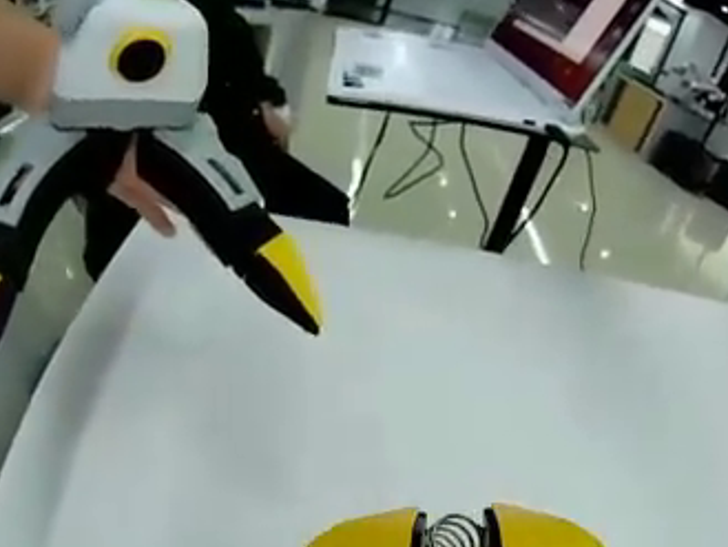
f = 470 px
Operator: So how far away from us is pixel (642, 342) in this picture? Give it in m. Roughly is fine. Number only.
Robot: 0.4
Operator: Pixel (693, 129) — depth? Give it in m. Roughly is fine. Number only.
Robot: 3.7
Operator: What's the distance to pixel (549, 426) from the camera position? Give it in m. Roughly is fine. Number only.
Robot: 0.3
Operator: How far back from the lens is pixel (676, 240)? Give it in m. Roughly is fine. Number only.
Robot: 2.7
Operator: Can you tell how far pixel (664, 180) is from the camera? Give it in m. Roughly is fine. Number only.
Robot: 3.9
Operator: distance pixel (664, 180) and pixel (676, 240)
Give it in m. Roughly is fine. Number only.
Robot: 1.6
